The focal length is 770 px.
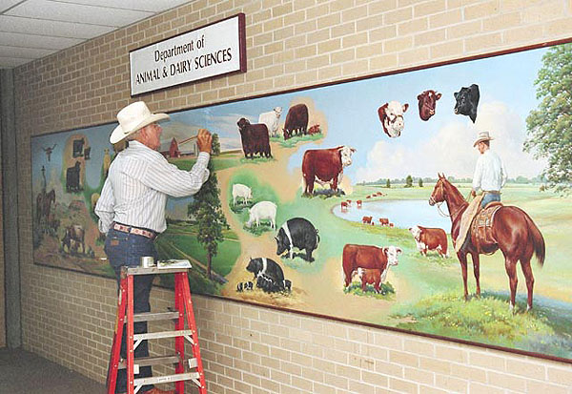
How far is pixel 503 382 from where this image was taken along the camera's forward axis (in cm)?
341

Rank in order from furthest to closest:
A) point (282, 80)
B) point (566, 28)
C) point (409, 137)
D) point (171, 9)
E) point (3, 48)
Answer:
point (3, 48), point (171, 9), point (282, 80), point (409, 137), point (566, 28)

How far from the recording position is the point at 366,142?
13.3ft

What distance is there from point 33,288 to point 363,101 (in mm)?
4986

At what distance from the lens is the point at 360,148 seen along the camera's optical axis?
4.08 metres

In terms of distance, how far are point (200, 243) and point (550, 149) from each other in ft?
9.12

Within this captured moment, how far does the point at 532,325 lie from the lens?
129 inches

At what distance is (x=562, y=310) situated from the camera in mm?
3152

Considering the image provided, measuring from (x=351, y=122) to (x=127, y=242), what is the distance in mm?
1835

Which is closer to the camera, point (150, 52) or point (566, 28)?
point (566, 28)

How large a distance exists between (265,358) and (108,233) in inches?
55.0

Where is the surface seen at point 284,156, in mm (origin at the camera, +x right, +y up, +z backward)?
(-9, 238, -4594)

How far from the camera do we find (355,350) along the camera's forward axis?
4.16 meters

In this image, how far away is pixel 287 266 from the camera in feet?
15.0

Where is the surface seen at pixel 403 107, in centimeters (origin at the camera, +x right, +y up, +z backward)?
(58, 44, -382)

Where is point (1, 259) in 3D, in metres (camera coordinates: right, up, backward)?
(-3.00, -0.65, -8.13)

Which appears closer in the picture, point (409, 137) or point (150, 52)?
point (409, 137)

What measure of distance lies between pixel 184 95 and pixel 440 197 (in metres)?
2.44

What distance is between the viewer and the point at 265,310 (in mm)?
4797

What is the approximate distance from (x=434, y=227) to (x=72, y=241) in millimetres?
4244

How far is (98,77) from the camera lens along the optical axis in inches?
257

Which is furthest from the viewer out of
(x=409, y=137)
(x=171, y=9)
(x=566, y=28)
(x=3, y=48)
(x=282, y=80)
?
(x=3, y=48)
